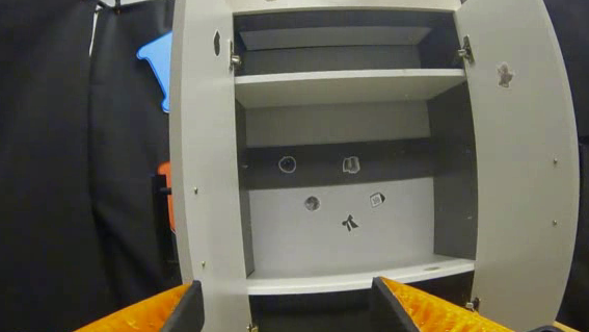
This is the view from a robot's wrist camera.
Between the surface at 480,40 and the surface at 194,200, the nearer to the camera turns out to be the surface at 194,200.
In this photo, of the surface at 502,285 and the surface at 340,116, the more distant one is the surface at 340,116.
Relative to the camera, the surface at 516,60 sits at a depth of 40.8 centimetres.
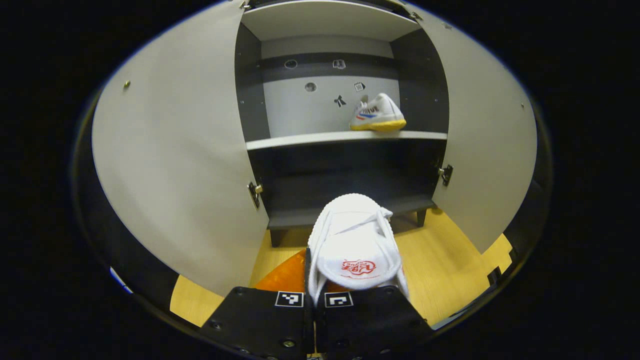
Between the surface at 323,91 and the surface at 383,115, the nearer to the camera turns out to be the surface at 383,115.
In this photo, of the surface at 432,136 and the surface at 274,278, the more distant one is the surface at 432,136.
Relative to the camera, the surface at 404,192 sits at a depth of 40.8 centimetres.
